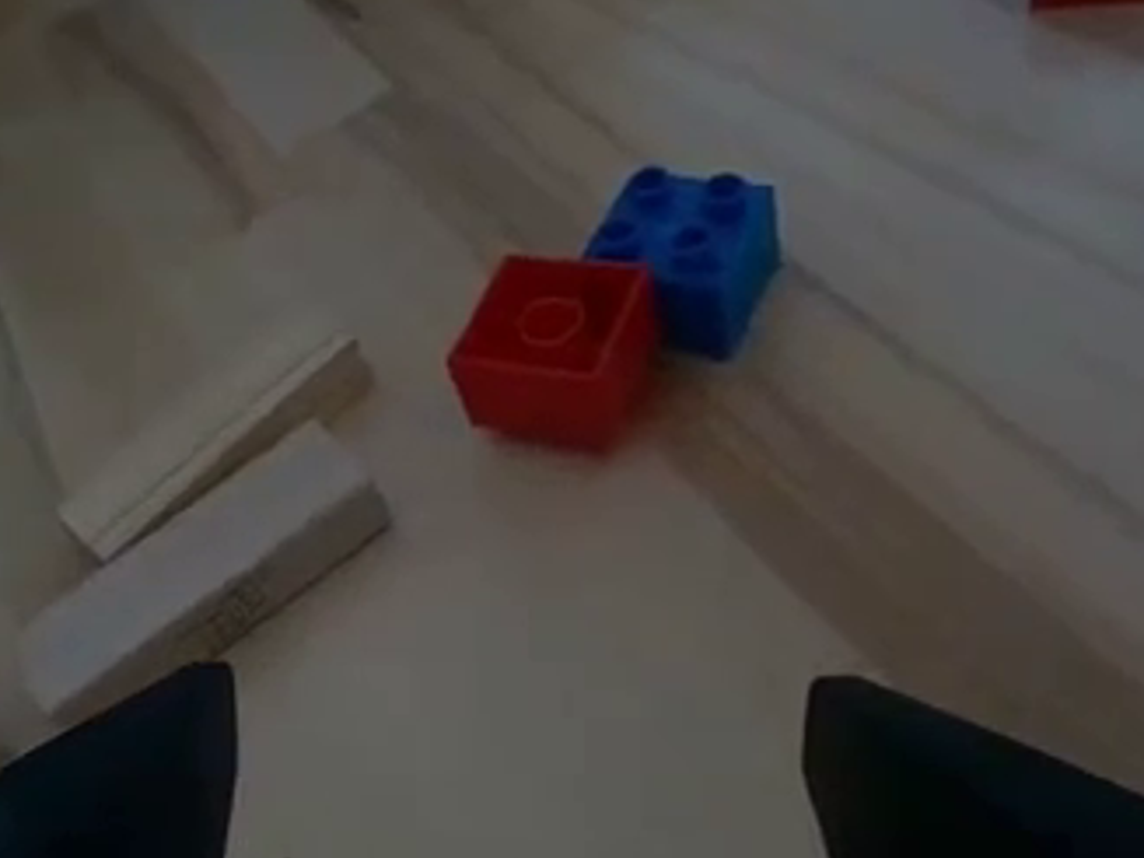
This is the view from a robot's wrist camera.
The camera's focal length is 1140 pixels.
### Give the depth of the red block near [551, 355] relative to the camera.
0.218 meters

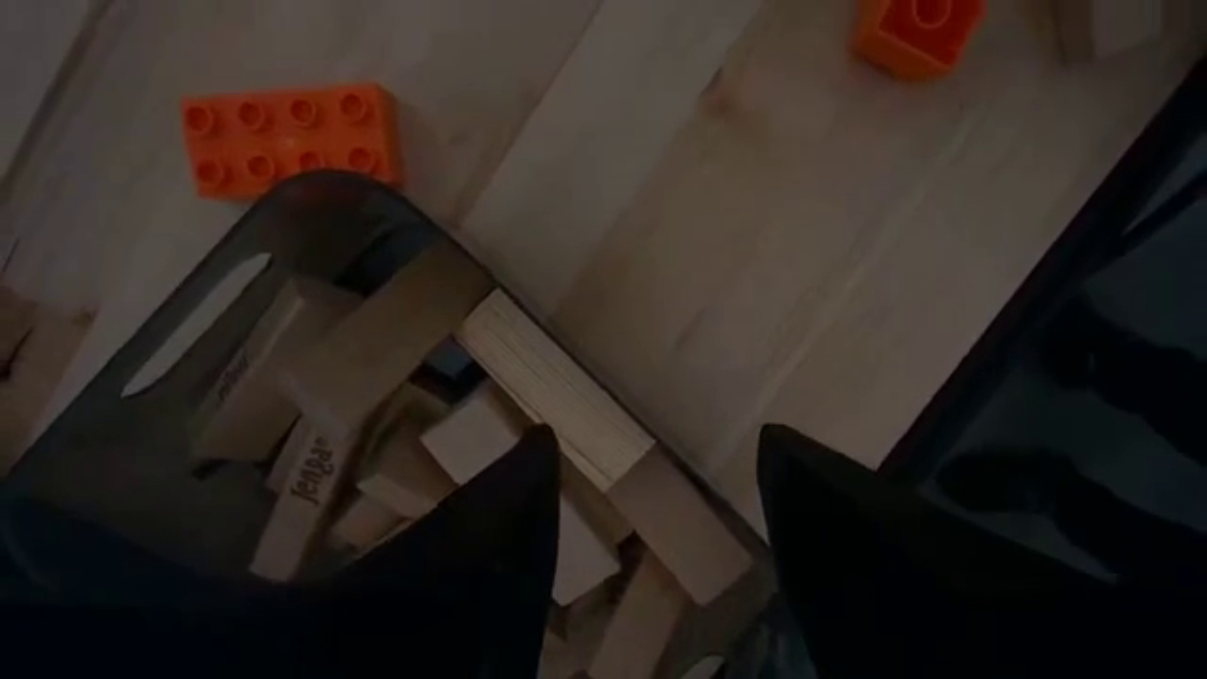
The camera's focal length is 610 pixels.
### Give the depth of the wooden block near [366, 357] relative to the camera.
0.174 meters

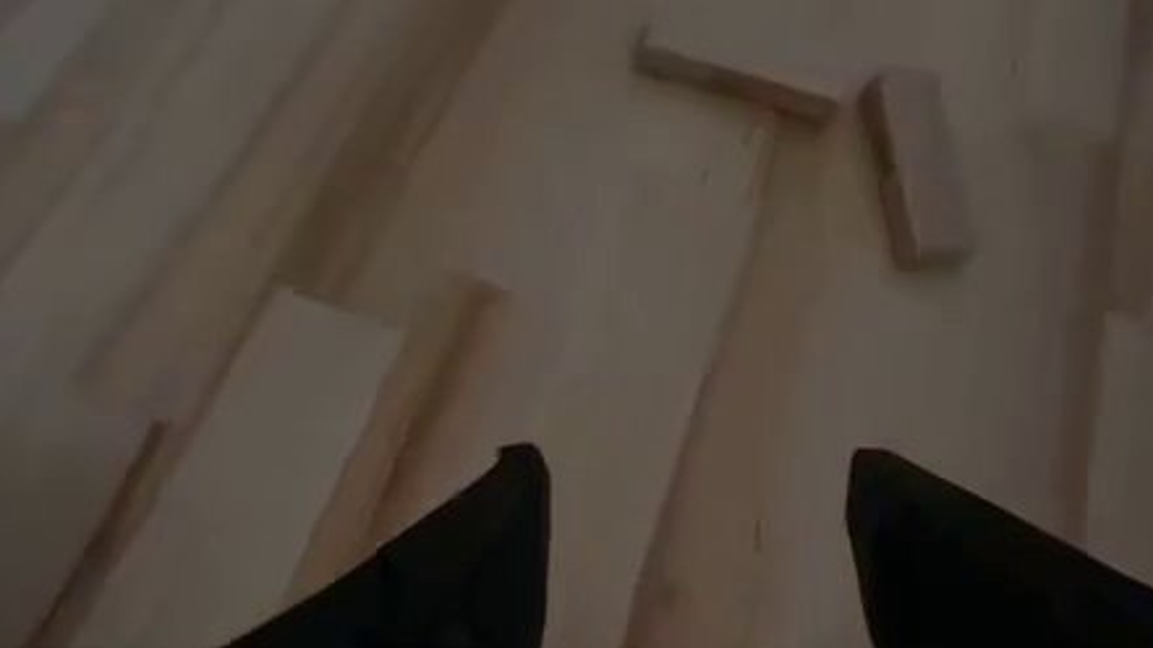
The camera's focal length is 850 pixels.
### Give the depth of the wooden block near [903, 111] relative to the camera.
0.313 meters

